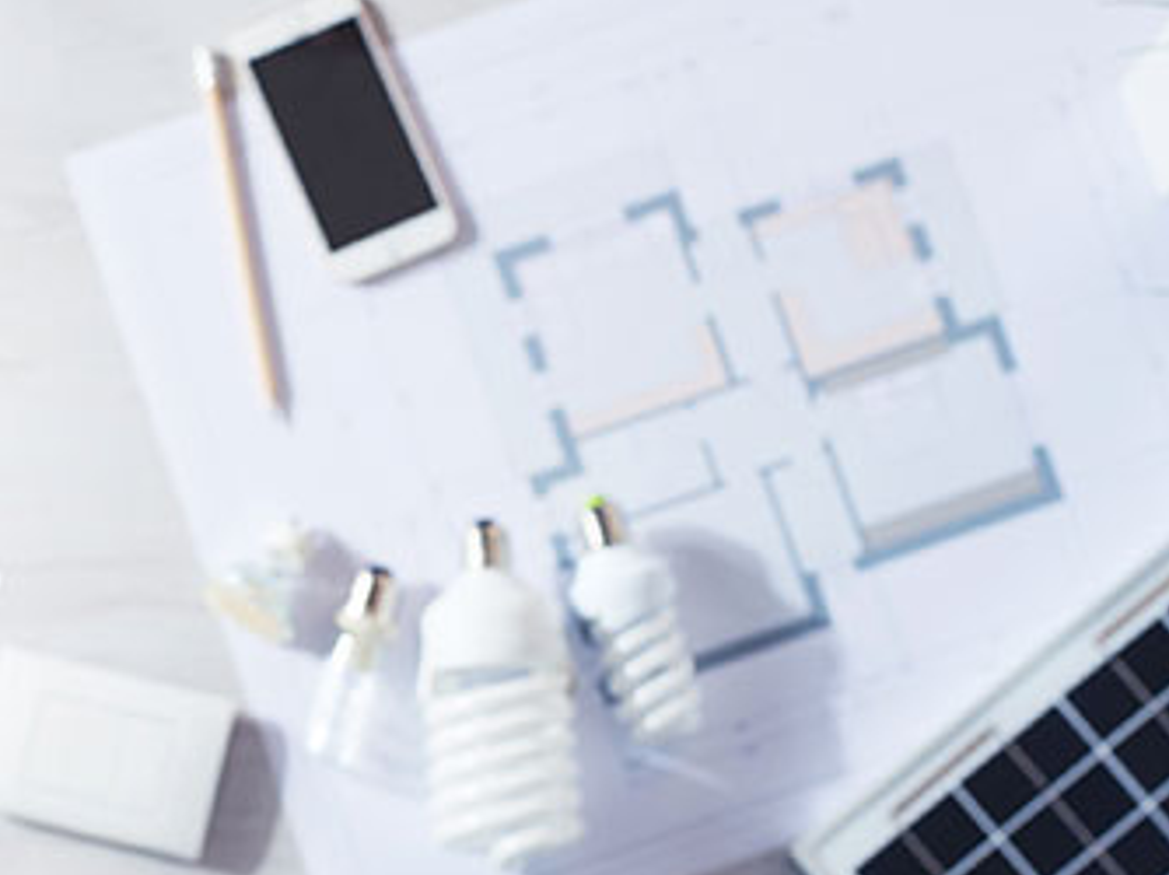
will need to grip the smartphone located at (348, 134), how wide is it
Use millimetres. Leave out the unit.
61
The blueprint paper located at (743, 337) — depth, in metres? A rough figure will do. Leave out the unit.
1.10
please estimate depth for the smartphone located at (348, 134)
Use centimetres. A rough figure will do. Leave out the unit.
111
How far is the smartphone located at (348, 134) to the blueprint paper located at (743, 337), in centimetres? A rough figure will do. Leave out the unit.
20
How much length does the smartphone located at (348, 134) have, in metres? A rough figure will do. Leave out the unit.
0.13
